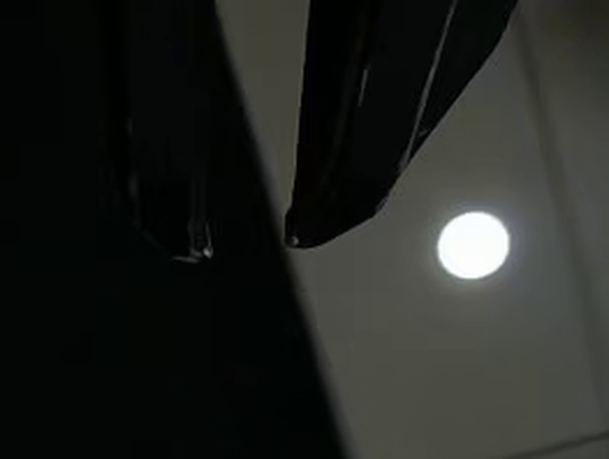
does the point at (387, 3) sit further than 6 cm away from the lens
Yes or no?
Yes.
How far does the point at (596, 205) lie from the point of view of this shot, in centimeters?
Around 69.6 cm.
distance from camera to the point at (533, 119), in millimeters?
Around 686 mm.
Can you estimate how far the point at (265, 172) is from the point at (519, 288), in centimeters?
Around 20.4 cm.
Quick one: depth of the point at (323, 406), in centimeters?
Around 68.3 cm.
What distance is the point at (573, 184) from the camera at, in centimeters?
Around 69.3 cm.
